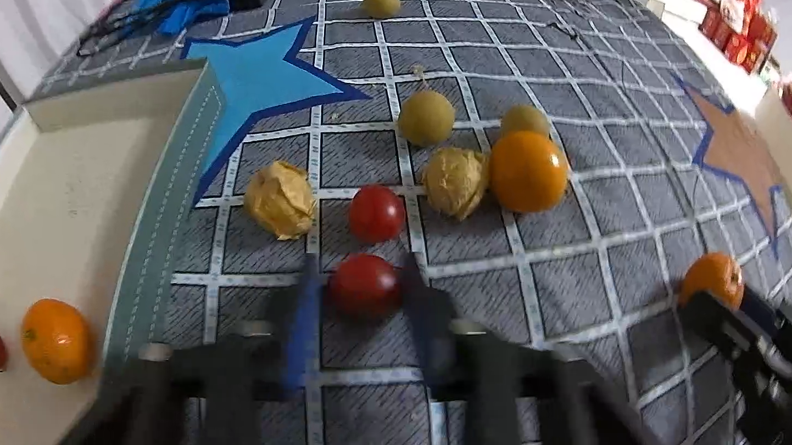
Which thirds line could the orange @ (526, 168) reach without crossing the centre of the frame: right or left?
Right

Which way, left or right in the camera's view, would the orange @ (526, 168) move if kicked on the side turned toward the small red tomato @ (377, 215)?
Right

